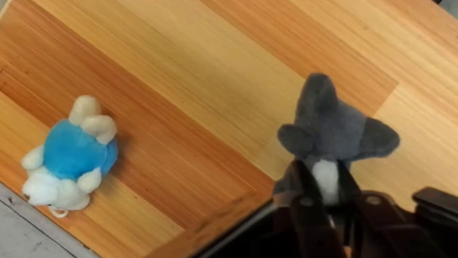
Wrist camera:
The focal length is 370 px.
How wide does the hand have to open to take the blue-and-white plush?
4.0 cm
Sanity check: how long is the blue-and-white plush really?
6.7 cm
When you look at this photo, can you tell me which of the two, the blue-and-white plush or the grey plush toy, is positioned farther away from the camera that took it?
the blue-and-white plush
